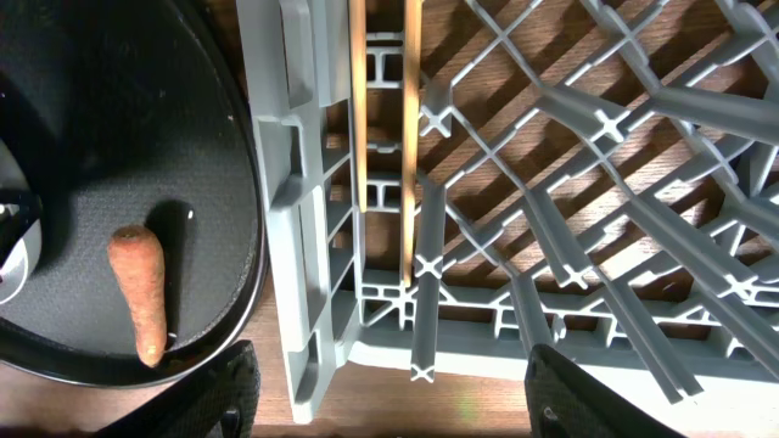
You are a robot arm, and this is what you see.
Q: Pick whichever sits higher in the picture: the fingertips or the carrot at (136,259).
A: The carrot at (136,259)
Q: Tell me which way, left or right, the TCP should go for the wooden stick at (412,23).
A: Right
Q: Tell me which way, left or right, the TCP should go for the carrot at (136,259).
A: Left
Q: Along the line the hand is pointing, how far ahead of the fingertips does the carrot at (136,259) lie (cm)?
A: 14.5 cm
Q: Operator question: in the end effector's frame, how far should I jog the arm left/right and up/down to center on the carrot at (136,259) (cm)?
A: Left 16.1 cm, down 5.8 cm
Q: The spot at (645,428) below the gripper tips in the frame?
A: Yes
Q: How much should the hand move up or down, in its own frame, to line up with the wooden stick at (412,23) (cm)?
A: Up 7.7 cm
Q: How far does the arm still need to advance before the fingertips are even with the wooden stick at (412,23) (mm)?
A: 131 mm
